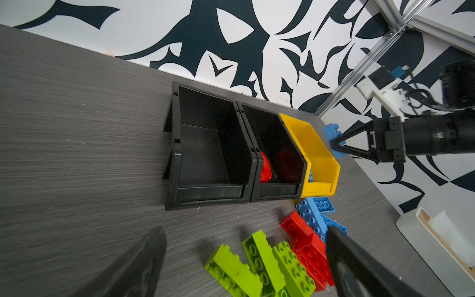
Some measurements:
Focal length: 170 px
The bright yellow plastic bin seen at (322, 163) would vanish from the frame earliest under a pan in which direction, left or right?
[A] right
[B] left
[B]
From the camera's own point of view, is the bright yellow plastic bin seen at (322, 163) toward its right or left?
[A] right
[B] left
[A]
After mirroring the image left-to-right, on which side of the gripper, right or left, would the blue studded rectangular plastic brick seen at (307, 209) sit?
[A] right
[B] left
[B]
